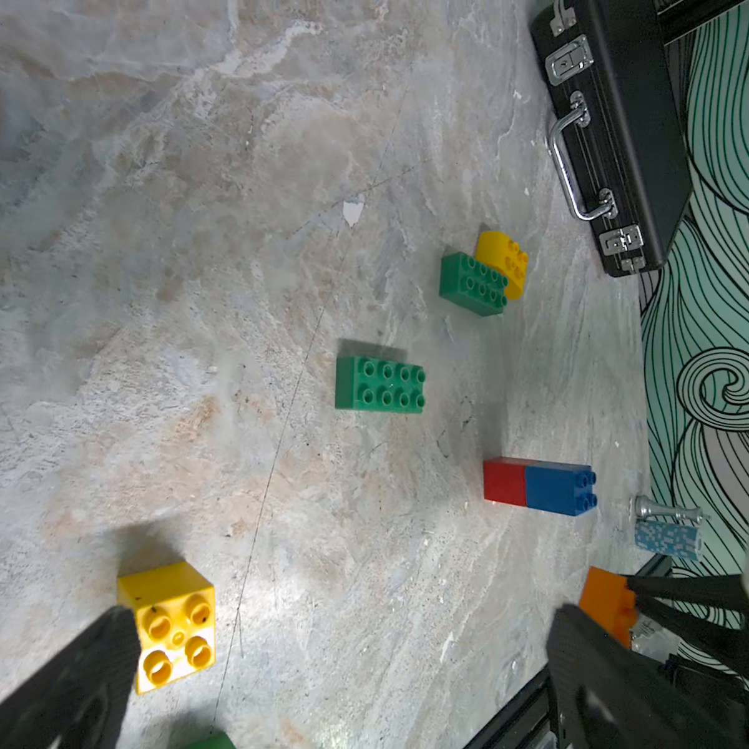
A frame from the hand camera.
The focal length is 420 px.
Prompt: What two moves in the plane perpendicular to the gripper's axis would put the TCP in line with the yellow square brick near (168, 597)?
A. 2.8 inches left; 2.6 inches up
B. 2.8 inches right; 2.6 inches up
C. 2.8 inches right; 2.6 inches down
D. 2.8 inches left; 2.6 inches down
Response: D

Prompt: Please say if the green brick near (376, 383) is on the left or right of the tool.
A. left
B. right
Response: B

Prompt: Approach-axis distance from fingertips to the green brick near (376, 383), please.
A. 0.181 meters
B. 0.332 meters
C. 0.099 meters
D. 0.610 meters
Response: A

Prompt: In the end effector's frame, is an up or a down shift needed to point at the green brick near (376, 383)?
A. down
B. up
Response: A

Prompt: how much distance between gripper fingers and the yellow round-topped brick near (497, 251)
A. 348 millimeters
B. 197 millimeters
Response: A

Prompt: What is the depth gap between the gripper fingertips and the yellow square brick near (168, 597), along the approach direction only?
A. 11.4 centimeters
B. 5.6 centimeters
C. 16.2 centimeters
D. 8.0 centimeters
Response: B

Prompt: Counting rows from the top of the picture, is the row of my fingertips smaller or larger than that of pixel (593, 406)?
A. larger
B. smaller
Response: A

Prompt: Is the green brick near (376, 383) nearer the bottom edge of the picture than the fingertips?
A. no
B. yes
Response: A

